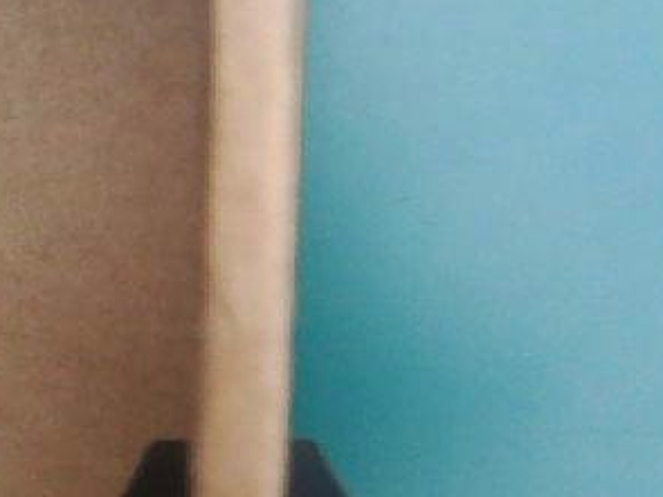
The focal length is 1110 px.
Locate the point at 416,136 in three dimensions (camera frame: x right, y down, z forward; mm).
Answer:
(15, -20, 196)

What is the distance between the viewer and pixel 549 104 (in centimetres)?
19.6

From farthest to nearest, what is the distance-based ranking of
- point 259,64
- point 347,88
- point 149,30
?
point 347,88 > point 149,30 > point 259,64

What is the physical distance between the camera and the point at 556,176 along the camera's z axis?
0.197 metres

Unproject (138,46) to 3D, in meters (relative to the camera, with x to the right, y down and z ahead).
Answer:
(-0.026, -0.028, 0.150)

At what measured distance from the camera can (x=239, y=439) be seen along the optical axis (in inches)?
2.97

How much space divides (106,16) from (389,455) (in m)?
0.093

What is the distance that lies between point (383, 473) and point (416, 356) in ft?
0.070

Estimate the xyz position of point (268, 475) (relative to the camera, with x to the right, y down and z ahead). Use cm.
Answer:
(-0.4, 1.6, 7.7)

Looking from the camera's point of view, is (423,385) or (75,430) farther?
(423,385)

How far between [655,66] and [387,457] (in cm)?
8.2

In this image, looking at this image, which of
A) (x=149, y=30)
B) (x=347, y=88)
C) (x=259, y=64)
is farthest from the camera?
(x=347, y=88)

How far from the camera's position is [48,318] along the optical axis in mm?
152

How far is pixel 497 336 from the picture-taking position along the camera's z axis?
0.649 ft

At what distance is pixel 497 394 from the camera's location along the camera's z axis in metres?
0.198

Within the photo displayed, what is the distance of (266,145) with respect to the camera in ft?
0.235

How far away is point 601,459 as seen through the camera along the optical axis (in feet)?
0.655

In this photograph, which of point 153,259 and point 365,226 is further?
point 365,226

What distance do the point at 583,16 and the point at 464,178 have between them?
0.112 ft

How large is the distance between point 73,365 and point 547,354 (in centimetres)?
8.6

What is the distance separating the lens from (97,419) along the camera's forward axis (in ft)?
0.507

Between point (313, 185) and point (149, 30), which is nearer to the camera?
point (149, 30)

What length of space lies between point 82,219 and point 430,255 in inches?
2.72
